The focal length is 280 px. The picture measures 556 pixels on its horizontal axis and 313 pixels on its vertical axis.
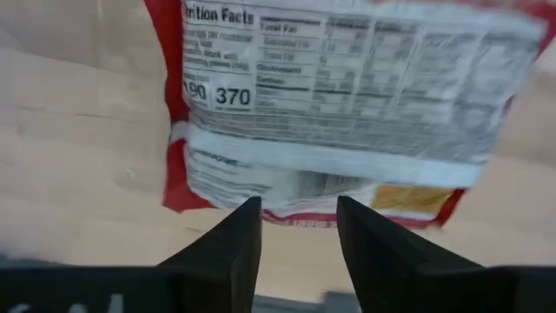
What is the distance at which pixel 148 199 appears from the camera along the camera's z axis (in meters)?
0.17

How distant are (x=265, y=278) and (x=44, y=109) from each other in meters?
0.17

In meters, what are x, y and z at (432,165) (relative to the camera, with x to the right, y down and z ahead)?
(0.081, 0.004, 0.145)

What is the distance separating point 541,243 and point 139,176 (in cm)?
25.8

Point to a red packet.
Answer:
[338,103]

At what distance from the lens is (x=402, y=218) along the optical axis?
0.17 m

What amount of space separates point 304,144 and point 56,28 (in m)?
0.12

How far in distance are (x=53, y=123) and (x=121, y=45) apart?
0.202 feet

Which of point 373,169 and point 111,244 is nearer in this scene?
point 373,169

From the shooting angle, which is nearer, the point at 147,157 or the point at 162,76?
the point at 162,76

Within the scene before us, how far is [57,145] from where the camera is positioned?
156 millimetres

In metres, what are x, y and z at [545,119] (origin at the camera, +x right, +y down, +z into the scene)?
(0.137, -0.020, 0.143)

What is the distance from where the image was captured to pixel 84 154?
158mm

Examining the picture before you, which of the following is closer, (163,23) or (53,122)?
(163,23)

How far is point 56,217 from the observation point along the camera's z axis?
0.596ft

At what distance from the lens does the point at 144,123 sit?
0.488 ft

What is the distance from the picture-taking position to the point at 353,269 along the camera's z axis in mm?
90

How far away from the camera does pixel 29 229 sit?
7.37 inches
